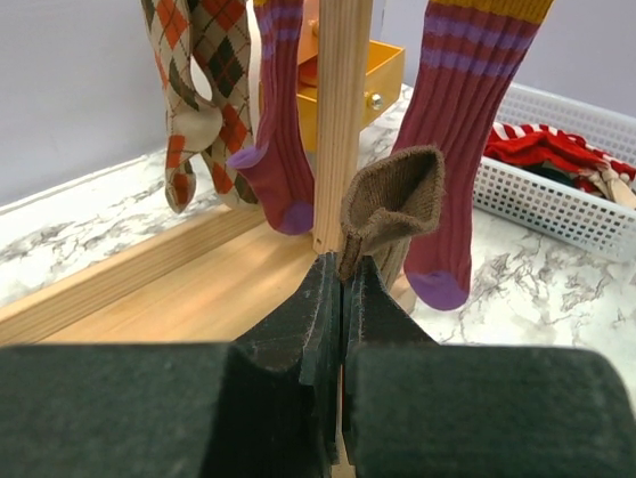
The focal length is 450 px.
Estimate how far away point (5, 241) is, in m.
0.532
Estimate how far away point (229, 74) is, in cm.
40.9
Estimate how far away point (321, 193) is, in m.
0.478
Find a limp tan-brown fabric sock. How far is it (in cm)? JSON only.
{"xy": [391, 193], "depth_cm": 14.7}
